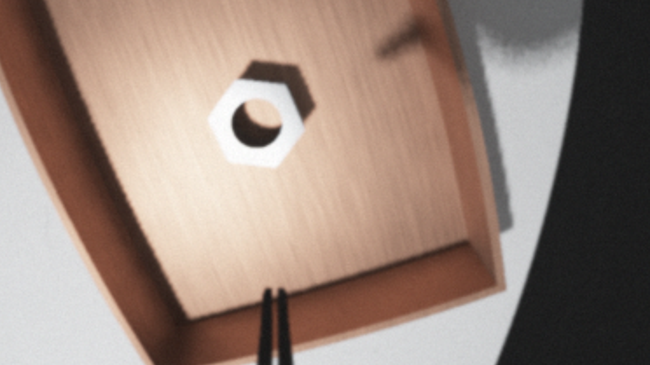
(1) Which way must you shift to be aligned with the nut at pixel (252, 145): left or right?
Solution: left
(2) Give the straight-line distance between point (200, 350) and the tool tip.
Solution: about 15.3 cm
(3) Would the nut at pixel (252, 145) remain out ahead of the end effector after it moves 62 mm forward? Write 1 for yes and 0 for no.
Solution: 1
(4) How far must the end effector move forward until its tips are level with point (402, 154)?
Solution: about 12.5 cm
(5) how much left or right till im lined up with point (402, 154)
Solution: 6.5 cm right
